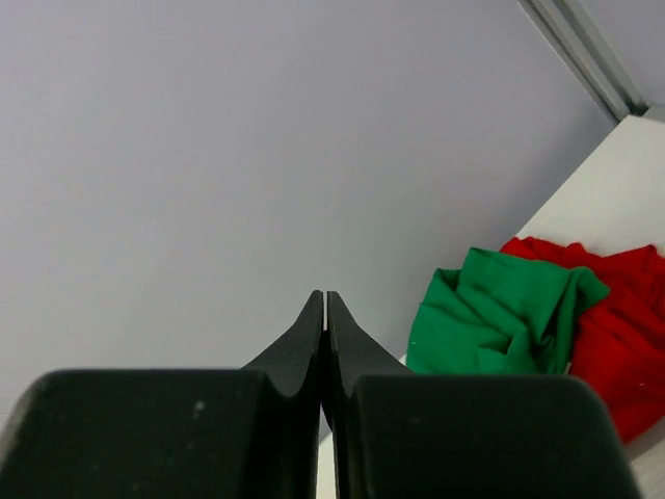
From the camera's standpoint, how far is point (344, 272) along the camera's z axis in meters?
0.535

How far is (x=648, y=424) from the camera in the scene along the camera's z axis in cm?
31.8

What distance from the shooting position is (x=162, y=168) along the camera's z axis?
0.419 metres

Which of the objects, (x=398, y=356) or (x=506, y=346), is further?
(x=398, y=356)

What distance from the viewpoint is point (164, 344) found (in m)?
0.523

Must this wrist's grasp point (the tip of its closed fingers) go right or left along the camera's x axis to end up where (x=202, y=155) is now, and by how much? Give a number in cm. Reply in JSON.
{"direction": "left", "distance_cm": 13.3}

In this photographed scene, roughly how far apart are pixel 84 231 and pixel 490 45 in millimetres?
478

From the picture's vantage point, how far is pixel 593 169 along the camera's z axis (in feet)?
1.573

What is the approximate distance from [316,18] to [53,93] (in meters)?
0.251

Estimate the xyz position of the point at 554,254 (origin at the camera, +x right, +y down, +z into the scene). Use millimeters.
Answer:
(234, 2, 430)

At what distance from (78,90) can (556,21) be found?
478 millimetres

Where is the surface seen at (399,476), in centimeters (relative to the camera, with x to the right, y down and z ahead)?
(0.5, 1.6, 3.0)

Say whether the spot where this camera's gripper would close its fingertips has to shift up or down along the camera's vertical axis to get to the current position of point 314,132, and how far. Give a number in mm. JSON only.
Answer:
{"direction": "up", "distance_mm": 146}

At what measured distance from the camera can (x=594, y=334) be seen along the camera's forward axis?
340 mm

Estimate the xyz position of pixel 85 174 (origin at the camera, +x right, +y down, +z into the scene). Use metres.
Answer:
(-0.247, -0.078, 0.404)

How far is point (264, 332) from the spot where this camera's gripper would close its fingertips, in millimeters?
421

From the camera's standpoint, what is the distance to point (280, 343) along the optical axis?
9.7 cm

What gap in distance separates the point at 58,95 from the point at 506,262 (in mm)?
475

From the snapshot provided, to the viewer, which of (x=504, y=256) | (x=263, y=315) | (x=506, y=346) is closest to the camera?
(x=506, y=346)

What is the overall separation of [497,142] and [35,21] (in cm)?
47.8

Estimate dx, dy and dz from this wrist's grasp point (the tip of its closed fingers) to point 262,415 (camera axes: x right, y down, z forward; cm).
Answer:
(-0.3, -0.5, -11.5)

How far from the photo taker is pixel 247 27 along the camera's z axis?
376 millimetres

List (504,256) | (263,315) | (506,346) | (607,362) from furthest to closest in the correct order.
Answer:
(263,315) → (504,256) → (506,346) → (607,362)

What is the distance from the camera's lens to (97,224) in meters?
0.430

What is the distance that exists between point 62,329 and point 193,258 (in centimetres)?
17.8

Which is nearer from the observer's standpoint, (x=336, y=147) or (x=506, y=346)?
(x=506, y=346)

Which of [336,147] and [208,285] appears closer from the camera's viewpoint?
[336,147]
